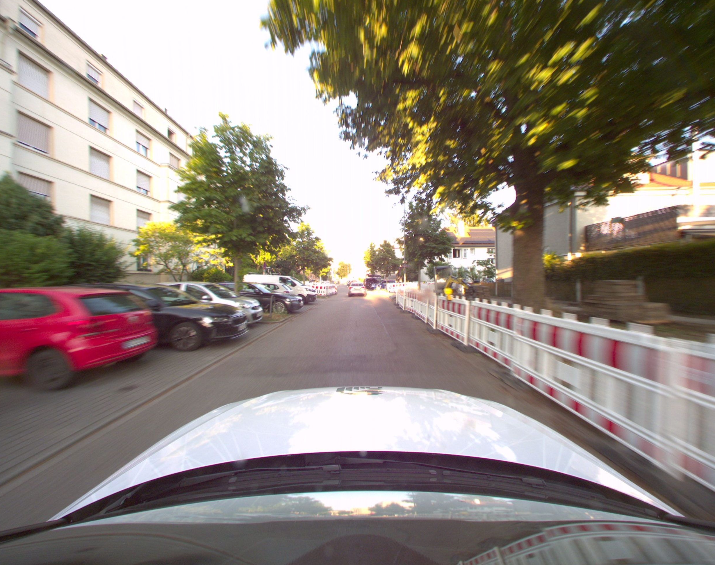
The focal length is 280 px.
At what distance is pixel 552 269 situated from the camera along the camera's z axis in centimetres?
1419

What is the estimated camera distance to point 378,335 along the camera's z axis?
7.78 metres

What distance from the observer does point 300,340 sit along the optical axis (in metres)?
7.25

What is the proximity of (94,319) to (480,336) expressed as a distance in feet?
21.7

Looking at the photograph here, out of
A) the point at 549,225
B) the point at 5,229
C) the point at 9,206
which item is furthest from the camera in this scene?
the point at 549,225

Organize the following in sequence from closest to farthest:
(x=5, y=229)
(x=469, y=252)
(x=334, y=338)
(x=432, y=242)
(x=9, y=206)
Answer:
(x=334, y=338) < (x=9, y=206) < (x=5, y=229) < (x=432, y=242) < (x=469, y=252)

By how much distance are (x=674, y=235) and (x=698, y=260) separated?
426 cm

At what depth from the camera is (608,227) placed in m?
13.9

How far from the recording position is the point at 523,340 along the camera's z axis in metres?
4.04

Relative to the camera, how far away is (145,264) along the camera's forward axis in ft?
75.0

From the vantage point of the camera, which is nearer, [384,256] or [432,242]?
[432,242]

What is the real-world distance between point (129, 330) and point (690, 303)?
14.1 meters

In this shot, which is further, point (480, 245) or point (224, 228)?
point (480, 245)

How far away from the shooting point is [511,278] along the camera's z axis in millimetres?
8146

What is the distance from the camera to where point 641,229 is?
485 inches

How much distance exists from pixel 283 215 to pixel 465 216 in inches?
360

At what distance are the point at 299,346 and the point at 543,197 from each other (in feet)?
25.0

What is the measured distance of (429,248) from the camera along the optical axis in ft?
70.8

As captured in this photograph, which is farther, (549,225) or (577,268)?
(549,225)

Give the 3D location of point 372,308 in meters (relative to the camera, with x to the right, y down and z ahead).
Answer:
(0.82, 1.40, 15.56)

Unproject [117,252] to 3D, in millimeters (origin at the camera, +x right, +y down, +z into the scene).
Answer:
(-11181, -1365, 13042)

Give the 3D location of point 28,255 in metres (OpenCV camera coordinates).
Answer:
(-10.69, -0.88, 9.08)

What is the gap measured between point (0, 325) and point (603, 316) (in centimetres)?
1085
